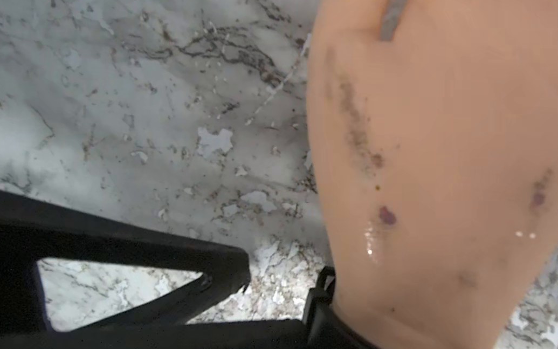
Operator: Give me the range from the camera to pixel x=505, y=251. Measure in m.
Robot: That's 0.081 metres.
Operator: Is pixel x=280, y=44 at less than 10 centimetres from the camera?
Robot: No.
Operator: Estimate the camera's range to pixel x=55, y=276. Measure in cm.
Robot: About 19.9 centimetres.
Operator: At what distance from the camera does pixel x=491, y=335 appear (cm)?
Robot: About 8.4 centimetres.
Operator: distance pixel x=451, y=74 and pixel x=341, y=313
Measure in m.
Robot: ~0.067 metres
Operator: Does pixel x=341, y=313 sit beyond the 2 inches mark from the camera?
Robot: Yes.
